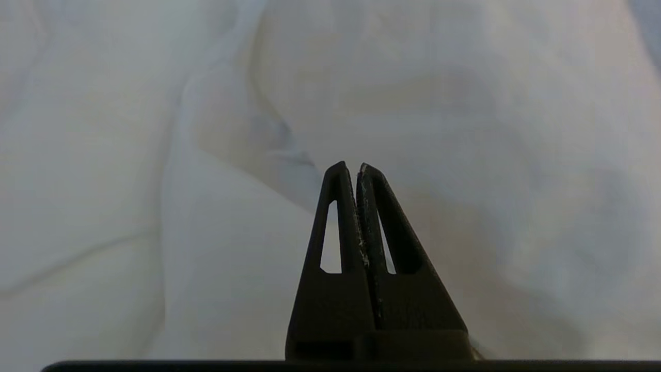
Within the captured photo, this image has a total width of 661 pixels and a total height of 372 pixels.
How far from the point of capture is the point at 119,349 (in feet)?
0.627

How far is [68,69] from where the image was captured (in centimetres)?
23.7

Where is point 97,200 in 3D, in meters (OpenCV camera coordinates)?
(-0.156, 0.009, 0.220)

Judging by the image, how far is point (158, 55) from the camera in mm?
264

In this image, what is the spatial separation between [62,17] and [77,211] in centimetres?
15.0

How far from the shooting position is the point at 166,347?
0.653ft

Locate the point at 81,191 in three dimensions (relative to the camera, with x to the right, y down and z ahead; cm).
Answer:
(-16.6, 0.3, 21.8)

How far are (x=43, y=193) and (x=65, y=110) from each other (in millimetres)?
61

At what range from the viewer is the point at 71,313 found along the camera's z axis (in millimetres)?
190

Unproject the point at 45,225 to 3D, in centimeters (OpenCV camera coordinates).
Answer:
(-17.7, 2.4, 20.3)

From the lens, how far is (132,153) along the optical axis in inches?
9.42

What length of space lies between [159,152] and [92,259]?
0.273 ft

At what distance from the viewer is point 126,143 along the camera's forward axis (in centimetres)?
24.0

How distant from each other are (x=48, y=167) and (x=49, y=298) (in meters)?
0.084

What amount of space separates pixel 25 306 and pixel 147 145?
0.119 meters

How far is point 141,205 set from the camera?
0.747 ft

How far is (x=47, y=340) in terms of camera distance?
182mm

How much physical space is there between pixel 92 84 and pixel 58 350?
0.177 metres
